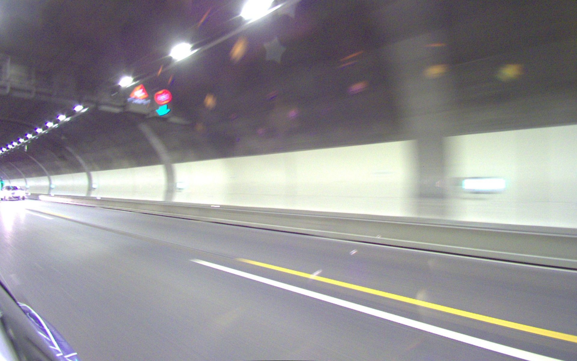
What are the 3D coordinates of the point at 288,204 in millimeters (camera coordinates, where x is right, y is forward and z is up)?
(245, 15878, -1273)

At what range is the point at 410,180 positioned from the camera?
39.2 feet

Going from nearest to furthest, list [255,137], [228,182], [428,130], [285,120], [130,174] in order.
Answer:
[428,130] → [285,120] → [255,137] → [228,182] → [130,174]

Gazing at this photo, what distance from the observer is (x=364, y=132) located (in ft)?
42.0

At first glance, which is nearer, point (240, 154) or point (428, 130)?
point (428, 130)

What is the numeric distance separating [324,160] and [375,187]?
2.87 metres

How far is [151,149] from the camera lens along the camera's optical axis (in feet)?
81.3

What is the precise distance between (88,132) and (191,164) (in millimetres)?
13920

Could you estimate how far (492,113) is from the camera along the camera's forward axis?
9.85 m

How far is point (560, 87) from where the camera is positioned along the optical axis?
8.52m

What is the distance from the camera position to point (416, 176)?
38.6 feet

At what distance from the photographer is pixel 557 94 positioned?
8.64 metres

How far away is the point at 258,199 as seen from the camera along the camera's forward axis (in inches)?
687

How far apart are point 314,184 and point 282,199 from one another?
2.21m

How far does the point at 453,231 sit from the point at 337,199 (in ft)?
26.4

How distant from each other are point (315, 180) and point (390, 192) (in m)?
3.81

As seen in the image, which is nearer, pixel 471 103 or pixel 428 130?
pixel 471 103

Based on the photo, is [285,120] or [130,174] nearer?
[285,120]

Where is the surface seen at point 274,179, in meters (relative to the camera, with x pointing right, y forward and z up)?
(-0.54, 16.81, 0.01)

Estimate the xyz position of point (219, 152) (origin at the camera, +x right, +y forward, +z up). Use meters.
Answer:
(-4.22, 19.55, 1.74)

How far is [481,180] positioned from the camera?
1038 centimetres

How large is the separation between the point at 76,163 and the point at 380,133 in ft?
131

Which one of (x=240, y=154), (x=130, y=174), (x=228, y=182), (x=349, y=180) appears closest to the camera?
(x=349, y=180)
